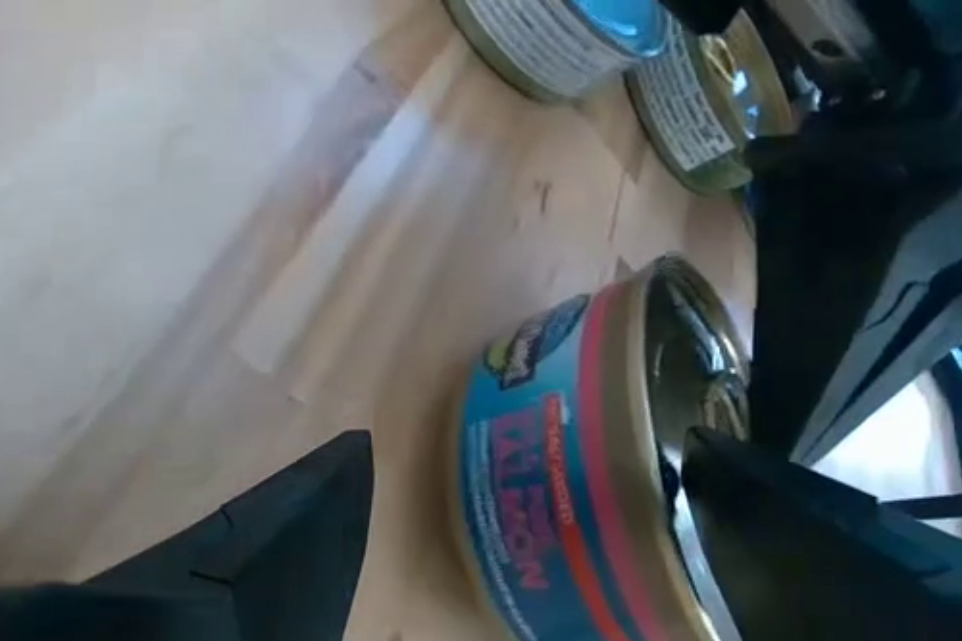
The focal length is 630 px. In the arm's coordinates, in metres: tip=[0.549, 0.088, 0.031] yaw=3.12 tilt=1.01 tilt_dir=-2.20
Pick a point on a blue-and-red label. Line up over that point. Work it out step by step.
Blue-and-red label: at (553, 509)
Spot straight below the gripper: (503, 462)
Gap right in the picture ≈ 0.006 m
Gap up in the picture ≈ -0.009 m
Picture right, in the arm's axes = (cos(yaw), sin(yaw)) = (cos(3.12), sin(3.12)) = (-1.000, 0.022)
Picture up, in the arm's axes = (-sin(yaw), cos(yaw)) = (-0.022, -1.000)
Move = gap right * picture right + gap up * picture up = 0.006 * (-1.000, 0.022) + (-0.009) * (-0.022, -1.000) = (-0.006, 0.009) m
New position = tip + move = (0.549, 0.088) + (-0.006, 0.009) = (0.543, 0.097) m
Length of the move = sqrt((-0.006)^2 + 0.009^2) = 0.011 m
Lined up already (within 0.02 m)? 0.011 < 0.02, so yes
